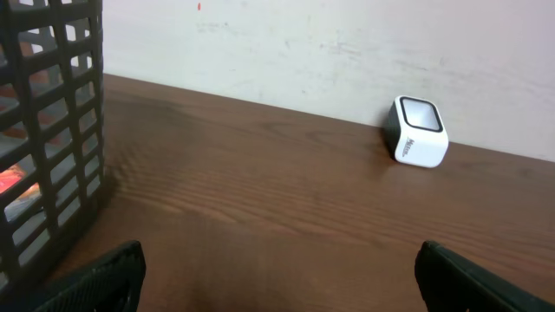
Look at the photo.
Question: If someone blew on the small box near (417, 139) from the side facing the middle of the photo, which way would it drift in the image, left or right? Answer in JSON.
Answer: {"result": "right"}

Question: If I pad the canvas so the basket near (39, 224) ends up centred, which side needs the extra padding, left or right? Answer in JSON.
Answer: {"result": "left"}

